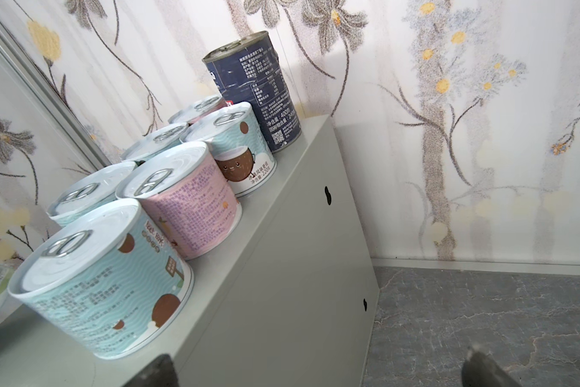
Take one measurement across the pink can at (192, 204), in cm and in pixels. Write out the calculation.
Physical span ≈ 9.4 cm
Edge pixels: (151, 158), (223, 239)
Span in the image = √((223 − 151)² + (239 − 158)²) = 108 px
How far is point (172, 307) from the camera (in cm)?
18.8
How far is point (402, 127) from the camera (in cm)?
48.5
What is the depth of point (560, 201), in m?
0.470
